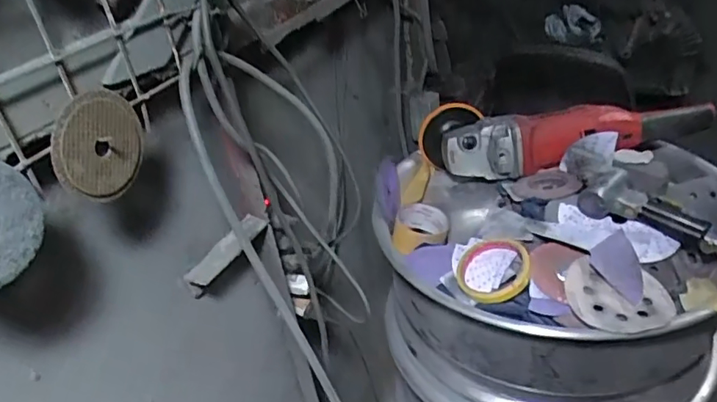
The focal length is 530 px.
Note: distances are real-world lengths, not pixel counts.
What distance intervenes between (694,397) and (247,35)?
72.0 centimetres

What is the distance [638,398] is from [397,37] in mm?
739

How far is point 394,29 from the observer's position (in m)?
1.032

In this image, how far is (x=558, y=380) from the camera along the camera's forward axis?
0.638 m

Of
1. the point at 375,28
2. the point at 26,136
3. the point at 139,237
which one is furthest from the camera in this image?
the point at 375,28

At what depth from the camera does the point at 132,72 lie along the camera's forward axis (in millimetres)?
449

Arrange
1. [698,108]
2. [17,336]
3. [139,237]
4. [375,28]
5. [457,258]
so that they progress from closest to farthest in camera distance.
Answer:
1. [17,336]
2. [139,237]
3. [457,258]
4. [698,108]
5. [375,28]

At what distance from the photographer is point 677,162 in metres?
0.812

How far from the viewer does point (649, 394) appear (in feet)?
2.170

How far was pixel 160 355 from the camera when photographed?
600 mm

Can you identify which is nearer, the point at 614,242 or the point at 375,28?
the point at 614,242

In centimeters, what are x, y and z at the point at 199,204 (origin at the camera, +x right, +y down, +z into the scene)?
(-18.0, 0.4, 60.5)

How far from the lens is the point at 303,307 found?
78.6cm

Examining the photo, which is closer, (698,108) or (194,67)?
(194,67)

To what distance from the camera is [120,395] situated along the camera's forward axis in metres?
0.558

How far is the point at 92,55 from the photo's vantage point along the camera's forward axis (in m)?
0.411

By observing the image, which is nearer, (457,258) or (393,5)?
(457,258)

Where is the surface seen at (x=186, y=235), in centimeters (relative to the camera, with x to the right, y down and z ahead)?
(-19.5, 3.9, 60.4)

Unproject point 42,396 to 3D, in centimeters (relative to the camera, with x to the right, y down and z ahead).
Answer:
(-27.9, 17.3, 47.2)

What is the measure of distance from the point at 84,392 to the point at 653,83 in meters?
1.595

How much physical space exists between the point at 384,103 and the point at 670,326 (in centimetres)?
65.6

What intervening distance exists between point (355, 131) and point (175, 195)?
0.500m

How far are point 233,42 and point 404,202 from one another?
0.360 meters
